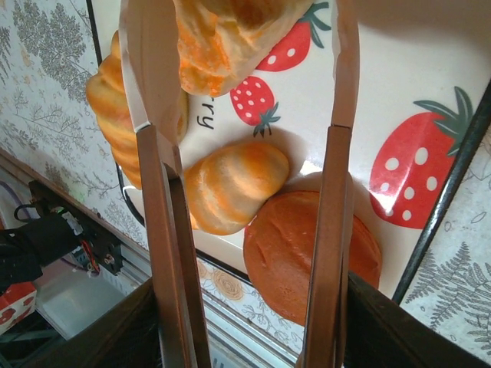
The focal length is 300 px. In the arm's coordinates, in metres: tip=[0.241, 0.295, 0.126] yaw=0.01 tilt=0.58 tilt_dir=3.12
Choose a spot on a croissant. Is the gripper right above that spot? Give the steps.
Croissant: at (229, 184)
Spot straight below the gripper: (252, 286)
Gap right in the image ≈ -0.067 m
Gap up in the image ≈ -0.012 m (as if seen from straight overhead; perspective puts the point's pixel above the landing spot)
Image right, in the arm's axes = (cos(yaw), sin(yaw)) = (cos(0.01), sin(0.01)) = (1.000, 0.010)
Image up, in the arm's axes = (-sin(yaw), cos(yaw)) = (-0.010, 1.000)
Move = gap right · image right + gap up · image up = -0.067 · (1.000, 0.010) + (-0.012) · (-0.010, 1.000) = (-0.067, -0.013) m
Goal = tip + move = (0.241, 0.295) + (-0.067, -0.013) = (0.174, 0.282) m
Distance to move = √((-0.067)² + (-0.013)²) = 0.068 m
Lined up (within 0.02 m)? 0.068 ≥ 0.02, so no
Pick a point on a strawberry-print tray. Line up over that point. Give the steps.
Strawberry-print tray: at (425, 73)
Spot straight below the gripper: (252, 286)
Gap right in the image ≈ 0.028 m
Gap up in the image ≈ 0.057 m
Image right, in the arm's axes = (cos(yaw), sin(yaw)) = (cos(0.01), sin(0.01)) = (1.000, 0.010)
Image up, in the arm's axes = (-sin(yaw), cos(yaw)) = (-0.010, 1.000)
Move = gap right · image right + gap up · image up = 0.028 · (1.000, 0.010) + 0.057 · (-0.010, 1.000) = (0.027, 0.057) m
Goal = tip + move = (0.241, 0.295) + (0.027, 0.057) = (0.268, 0.352) m
Distance to move = √(0.027² + 0.057²) = 0.063 m
Lined up before the move (within 0.02 m)? 0.063 ≥ 0.02, so no
